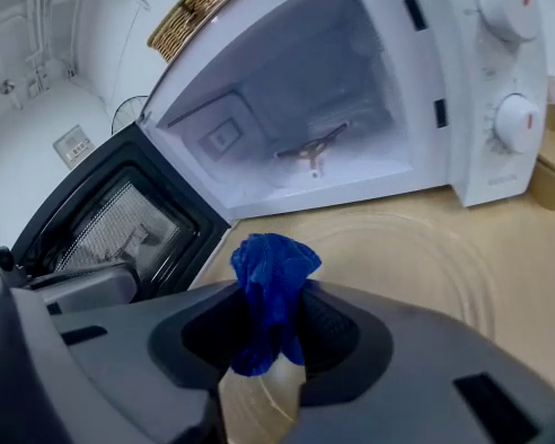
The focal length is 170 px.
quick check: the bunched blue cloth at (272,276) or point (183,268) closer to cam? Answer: The bunched blue cloth at (272,276)
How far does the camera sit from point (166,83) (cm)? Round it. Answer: 13 cm
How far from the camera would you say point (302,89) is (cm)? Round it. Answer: 33 cm
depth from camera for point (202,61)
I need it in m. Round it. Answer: 0.11 m
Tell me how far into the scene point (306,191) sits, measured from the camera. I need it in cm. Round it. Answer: 22 cm
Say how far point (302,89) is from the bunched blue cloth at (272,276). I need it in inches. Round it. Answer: 16 in
